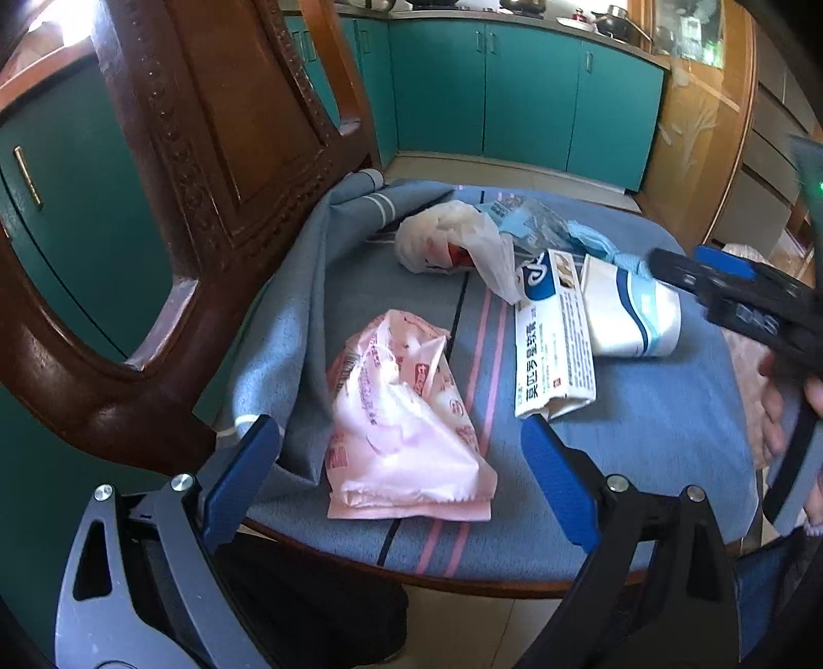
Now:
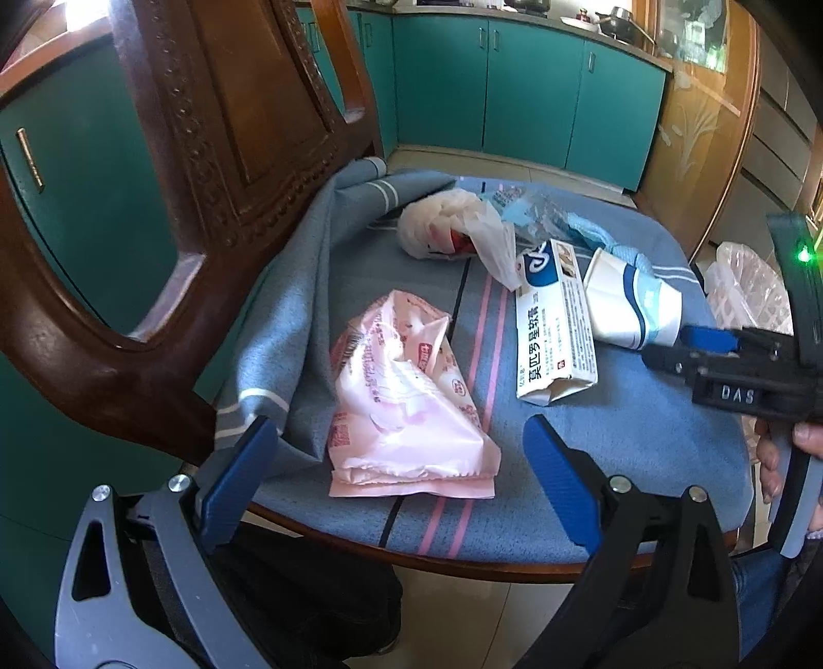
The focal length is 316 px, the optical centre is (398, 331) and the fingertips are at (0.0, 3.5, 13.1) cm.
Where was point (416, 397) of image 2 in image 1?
[412, 420]
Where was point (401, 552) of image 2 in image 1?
[400, 570]
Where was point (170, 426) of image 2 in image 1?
[170, 450]
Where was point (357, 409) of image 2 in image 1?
[354, 431]
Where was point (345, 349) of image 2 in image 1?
[342, 371]
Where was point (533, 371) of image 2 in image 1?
[530, 389]
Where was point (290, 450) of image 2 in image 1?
[287, 475]
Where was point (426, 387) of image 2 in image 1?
[422, 411]
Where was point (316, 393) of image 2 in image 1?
[311, 417]
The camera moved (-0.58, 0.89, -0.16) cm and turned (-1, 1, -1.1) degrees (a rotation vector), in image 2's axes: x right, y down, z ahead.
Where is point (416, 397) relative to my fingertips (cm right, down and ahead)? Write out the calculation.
In image 1: (412, 420)
Lens distortion: too large to triangulate
Estimated depth ~ 15.1 cm
Right of the camera = (x - centre x) * depth / focal length = (416 - 398) * 15.1 / 316 = 0.9 cm
Down from the camera = (y - centre y) * depth / focal length = (397 - 331) * 15.1 / 316 = 3.2 cm
Offset = (right, down, depth) - fingertips = (0.9, 3.2, 15.1) - (0.0, 3.5, 13.1) = (0.9, -0.3, 2.0) cm
Is that point where the fingertips would close? no
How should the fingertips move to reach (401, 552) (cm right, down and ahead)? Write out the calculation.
In image 1: (400, 570)
Lens distortion: too large to triangulate
Estimated depth ~ 13.0 cm
Right of the camera ~ 0.2 cm
Down from the camera ~ 11.1 cm
Offset = (right, down, depth) - fingertips = (0.2, 11.1, 13.0) - (0.0, 3.5, 13.1) = (0.2, 7.6, -0.1) cm
Is that point where the fingertips would close? no
